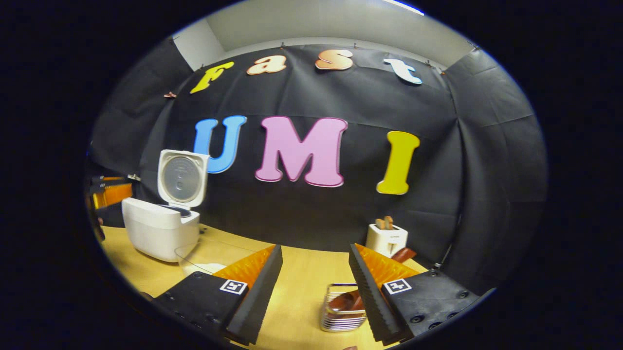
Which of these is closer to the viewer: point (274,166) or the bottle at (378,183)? bottle not found
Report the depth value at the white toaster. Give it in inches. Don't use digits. seventeen inches
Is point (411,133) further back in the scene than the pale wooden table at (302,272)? yes
